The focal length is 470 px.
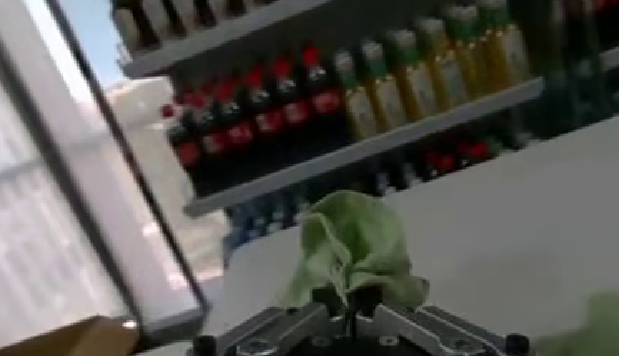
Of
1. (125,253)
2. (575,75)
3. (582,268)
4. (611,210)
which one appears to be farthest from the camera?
(125,253)

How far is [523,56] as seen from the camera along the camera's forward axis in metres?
1.05

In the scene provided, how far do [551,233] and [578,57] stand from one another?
0.71 m

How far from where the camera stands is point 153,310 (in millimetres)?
2091

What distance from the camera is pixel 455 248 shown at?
1.435ft

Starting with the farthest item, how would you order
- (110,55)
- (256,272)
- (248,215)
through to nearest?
1. (110,55)
2. (248,215)
3. (256,272)

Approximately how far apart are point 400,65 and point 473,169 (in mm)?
589

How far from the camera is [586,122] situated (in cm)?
98.0

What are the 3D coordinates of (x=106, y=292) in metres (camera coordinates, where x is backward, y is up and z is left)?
(-2.073, -0.502, 0.892)

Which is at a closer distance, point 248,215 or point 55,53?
point 248,215

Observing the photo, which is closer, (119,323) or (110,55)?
(110,55)

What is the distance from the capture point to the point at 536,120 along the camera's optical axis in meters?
1.19

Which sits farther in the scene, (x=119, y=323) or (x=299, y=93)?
(x=119, y=323)

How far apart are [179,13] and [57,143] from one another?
1041 millimetres

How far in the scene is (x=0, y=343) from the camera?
216.6 centimetres

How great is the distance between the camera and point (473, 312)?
0.35 m

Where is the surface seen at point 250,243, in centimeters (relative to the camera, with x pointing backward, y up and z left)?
(-60.7, -8.4, 7.5)

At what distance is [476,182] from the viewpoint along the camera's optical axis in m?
0.54

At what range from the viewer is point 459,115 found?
1075mm

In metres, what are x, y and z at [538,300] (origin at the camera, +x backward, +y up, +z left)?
(-0.338, -0.089, -0.166)

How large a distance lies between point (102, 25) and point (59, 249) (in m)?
0.97

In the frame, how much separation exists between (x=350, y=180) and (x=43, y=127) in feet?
4.07

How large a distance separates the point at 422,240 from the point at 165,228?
30.85 inches
